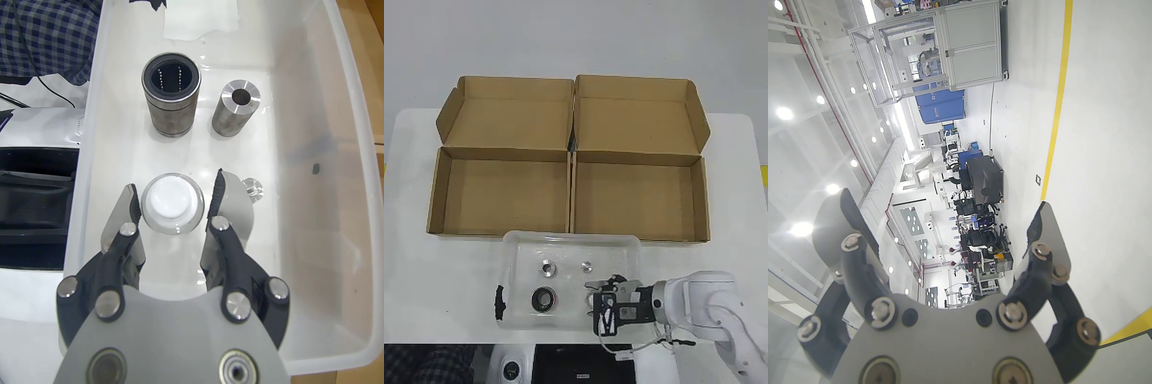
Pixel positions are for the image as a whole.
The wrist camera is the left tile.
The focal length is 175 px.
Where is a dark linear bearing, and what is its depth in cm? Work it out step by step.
Location: (171, 98)
Edge pixels: (147, 101), (199, 87)
Size in pixels = √((199 - 147)² + (101 - 87)²) = 54 px
Real size ≈ 4.7 cm
Distance from the camera = focal length · real size / size in pixels = 175 · 4.7 / 54 = 15.2 cm
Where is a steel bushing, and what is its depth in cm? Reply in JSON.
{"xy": [236, 107], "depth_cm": 16.5}
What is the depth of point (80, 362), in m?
0.044
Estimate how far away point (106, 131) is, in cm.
13.9
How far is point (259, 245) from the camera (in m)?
0.196
